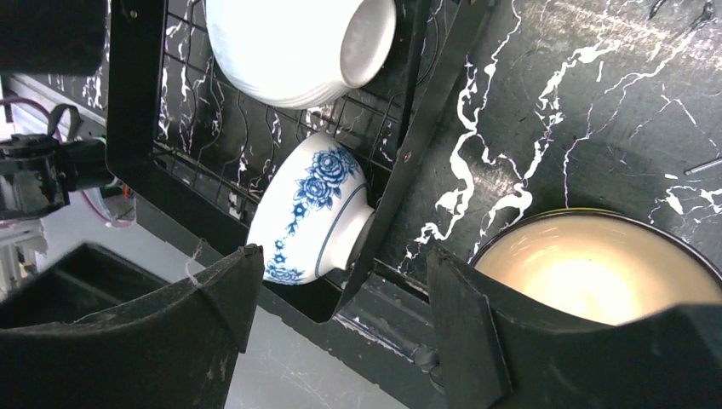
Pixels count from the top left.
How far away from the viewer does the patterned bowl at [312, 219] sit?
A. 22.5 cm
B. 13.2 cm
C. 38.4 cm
A
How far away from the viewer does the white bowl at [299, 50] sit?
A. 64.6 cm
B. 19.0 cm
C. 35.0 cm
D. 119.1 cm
B
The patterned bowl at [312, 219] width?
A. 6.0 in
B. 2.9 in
B
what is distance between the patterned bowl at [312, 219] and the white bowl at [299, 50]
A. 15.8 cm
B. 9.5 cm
B
